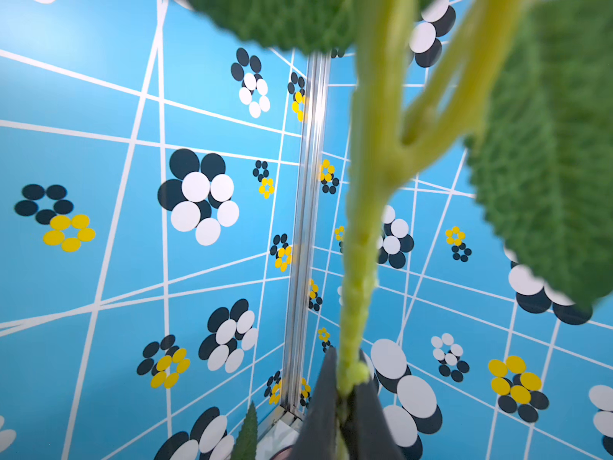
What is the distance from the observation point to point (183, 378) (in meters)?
0.460

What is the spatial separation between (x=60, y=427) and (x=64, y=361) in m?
0.076

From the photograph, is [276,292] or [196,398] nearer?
[196,398]

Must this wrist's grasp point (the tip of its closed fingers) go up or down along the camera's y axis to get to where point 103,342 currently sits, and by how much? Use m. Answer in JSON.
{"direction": "down", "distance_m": 0.080}

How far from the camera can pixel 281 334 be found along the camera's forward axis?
650 millimetres

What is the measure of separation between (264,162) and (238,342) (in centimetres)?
33.6

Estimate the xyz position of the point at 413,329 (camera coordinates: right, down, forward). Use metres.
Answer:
(0.213, 0.182, 0.493)

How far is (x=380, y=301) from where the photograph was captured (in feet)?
1.737

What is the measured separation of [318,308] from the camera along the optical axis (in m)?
0.627

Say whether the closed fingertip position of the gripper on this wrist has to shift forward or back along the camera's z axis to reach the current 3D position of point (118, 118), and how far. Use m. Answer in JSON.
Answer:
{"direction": "forward", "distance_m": 0.211}

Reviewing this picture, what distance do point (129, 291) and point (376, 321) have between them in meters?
0.426

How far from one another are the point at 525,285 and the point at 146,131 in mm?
577

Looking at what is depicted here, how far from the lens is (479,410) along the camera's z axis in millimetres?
437

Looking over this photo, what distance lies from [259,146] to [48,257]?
0.973ft

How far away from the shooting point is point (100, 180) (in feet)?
1.017

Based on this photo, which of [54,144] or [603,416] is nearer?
[54,144]

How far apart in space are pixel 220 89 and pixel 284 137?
150mm

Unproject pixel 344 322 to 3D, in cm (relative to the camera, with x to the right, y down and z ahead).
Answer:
(1.0, 2.2, 6.6)

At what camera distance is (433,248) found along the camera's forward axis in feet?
1.489

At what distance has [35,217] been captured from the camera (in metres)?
0.281

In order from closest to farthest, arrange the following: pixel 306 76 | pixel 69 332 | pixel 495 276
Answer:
pixel 69 332
pixel 495 276
pixel 306 76

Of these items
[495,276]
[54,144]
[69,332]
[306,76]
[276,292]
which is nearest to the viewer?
[54,144]

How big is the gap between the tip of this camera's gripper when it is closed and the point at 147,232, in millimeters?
342

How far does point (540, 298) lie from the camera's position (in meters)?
0.365

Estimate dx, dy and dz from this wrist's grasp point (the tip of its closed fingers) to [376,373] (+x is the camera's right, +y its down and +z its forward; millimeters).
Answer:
(142, 241, 455)

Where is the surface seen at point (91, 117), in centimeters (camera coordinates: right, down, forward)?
(-21.9, -11.0, 29.1)

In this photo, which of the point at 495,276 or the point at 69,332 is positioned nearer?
the point at 69,332
